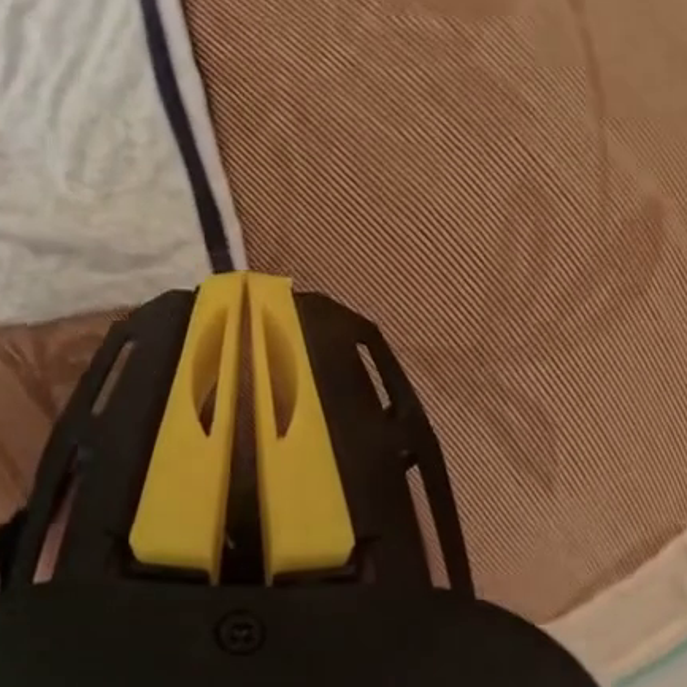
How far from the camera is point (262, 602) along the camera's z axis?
5.2 centimetres

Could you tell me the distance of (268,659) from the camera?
0.154ft

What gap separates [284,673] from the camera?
46 mm

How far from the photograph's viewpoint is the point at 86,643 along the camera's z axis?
0.138ft

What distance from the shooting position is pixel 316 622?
0.169ft
